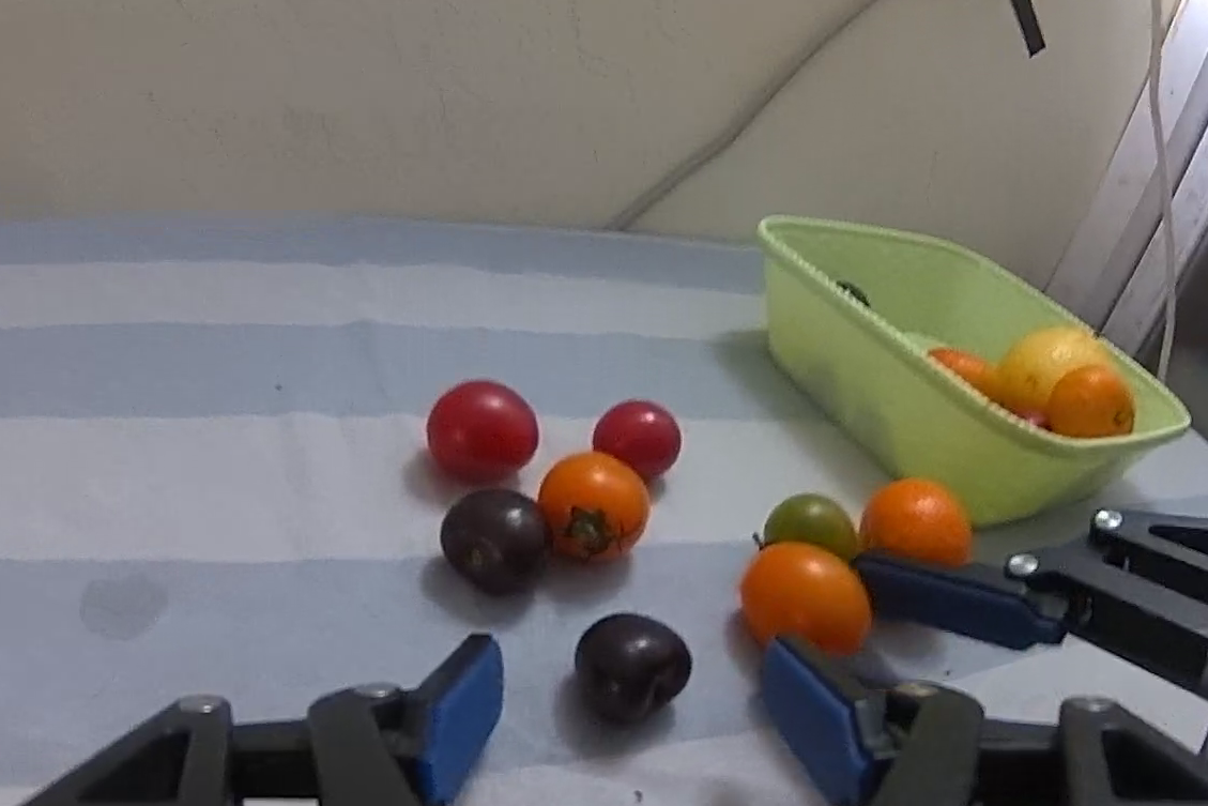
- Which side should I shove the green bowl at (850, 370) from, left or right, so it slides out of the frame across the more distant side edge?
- Right.
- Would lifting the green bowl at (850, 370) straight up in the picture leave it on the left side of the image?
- No.
